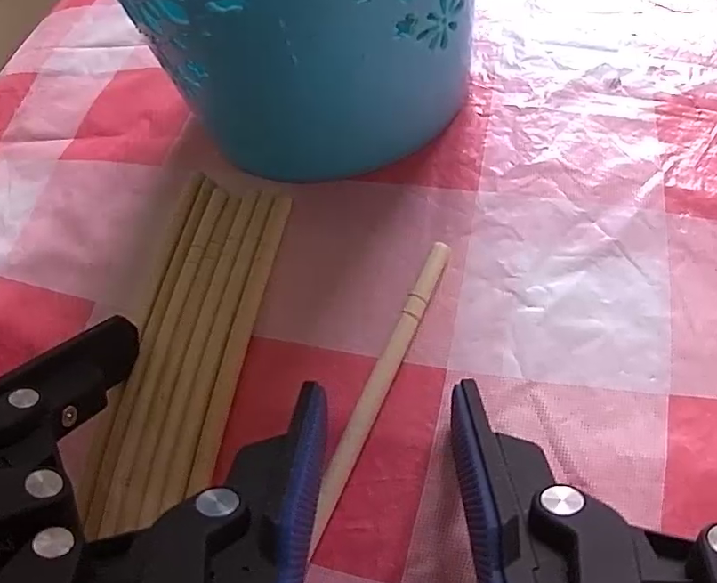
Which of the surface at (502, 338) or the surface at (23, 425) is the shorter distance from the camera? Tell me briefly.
The surface at (23, 425), by the look of it.
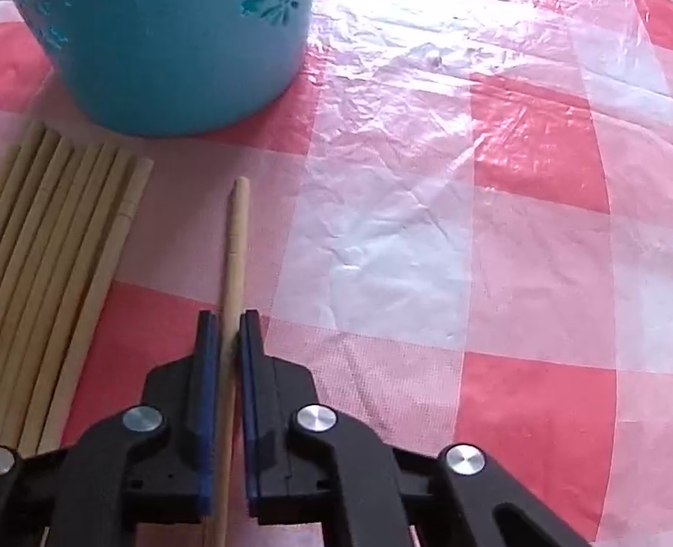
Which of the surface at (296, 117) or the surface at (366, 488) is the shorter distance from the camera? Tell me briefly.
The surface at (366, 488), by the look of it.
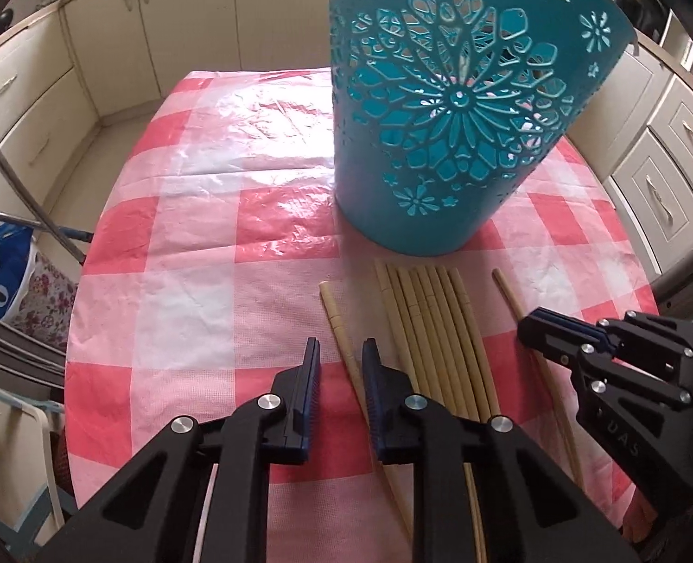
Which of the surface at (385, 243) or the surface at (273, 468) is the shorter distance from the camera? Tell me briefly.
The surface at (273, 468), by the look of it.
